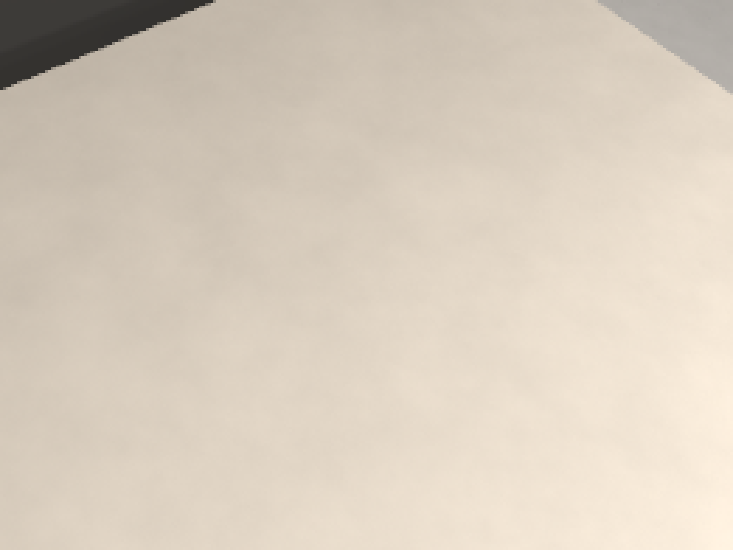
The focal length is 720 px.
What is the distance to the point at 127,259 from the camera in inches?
17.90

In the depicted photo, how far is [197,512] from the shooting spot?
364 millimetres

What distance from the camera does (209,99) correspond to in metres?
0.56

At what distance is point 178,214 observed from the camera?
484 mm

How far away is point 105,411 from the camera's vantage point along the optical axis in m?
0.39

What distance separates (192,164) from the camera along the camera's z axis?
0.51 metres

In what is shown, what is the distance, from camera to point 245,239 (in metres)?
0.48

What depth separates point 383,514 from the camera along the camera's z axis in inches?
15.09
